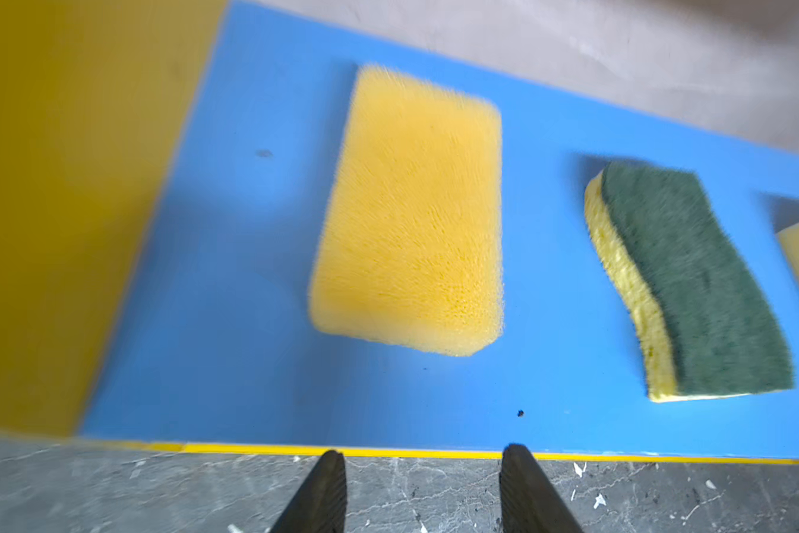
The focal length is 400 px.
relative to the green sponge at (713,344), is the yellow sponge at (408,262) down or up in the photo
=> up
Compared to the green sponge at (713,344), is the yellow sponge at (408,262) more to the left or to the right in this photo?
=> left
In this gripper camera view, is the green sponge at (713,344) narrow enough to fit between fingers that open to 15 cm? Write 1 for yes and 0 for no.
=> 1
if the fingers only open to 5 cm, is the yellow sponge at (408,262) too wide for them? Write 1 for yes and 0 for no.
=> 1
